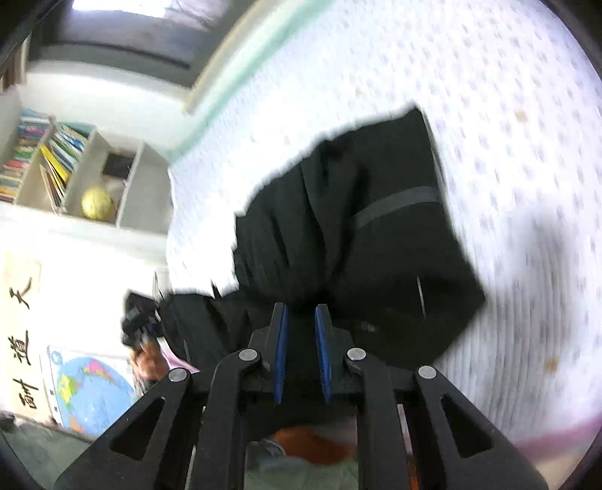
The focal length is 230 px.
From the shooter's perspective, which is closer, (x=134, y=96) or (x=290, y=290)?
(x=290, y=290)

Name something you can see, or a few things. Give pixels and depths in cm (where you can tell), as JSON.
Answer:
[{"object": "yellow ball", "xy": [97, 204]}, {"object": "jacket", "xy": [357, 241], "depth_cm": 29.0}, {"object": "quilt", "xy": [545, 437]}]

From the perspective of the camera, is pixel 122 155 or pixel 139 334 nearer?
pixel 139 334

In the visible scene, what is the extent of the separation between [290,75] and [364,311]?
70.7 cm

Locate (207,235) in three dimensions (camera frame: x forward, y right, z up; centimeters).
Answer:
(85.0, -36.0, 5.9)

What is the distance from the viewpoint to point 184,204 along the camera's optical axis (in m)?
1.114

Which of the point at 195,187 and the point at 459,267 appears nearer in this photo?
the point at 459,267

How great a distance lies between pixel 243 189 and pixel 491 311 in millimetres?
673

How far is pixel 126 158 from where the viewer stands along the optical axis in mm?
1060

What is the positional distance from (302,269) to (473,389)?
29.1 cm

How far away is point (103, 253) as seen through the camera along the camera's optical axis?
0.921 meters

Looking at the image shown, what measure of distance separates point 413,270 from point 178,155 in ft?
4.654

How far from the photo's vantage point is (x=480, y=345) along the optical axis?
18.8 cm

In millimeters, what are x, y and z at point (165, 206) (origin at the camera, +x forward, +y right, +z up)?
(1310, -873, 283)

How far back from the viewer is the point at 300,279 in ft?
1.101

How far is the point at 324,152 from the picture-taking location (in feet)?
1.141

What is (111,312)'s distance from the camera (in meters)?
0.912

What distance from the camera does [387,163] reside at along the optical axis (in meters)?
0.284
